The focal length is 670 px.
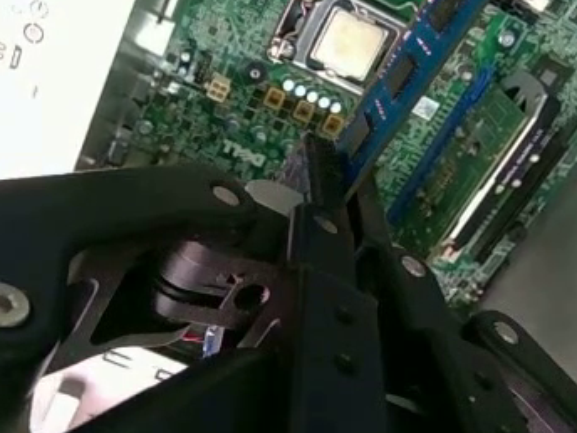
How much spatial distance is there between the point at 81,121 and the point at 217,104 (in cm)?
14.7

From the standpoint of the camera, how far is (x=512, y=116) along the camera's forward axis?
31.6cm

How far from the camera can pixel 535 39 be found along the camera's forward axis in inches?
14.13

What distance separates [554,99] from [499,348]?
0.738 feet

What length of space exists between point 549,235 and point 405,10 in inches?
6.21

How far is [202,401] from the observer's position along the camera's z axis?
78 millimetres

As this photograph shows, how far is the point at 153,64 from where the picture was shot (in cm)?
36.8

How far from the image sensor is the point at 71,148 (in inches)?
9.27

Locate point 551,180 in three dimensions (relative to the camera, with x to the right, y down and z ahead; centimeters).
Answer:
(15.7, -2.2, 39.9)

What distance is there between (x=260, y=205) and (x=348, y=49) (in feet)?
0.81

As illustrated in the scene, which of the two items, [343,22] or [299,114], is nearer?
[343,22]

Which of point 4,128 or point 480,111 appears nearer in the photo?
point 4,128

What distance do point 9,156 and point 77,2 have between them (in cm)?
6.3

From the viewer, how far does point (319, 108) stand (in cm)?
37.7

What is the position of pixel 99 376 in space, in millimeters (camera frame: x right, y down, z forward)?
(-138, 117, 480)

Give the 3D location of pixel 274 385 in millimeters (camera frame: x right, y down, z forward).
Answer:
(-2, 21, 84)

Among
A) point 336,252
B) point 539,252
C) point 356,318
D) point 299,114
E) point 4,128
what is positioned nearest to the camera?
point 356,318

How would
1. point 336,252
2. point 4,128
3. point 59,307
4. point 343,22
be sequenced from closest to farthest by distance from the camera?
1. point 59,307
2. point 336,252
3. point 4,128
4. point 343,22

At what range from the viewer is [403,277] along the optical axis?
125mm

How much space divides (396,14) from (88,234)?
0.29 meters

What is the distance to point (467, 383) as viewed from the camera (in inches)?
3.66

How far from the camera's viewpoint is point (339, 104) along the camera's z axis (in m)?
0.37

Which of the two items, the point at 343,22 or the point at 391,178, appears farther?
the point at 391,178
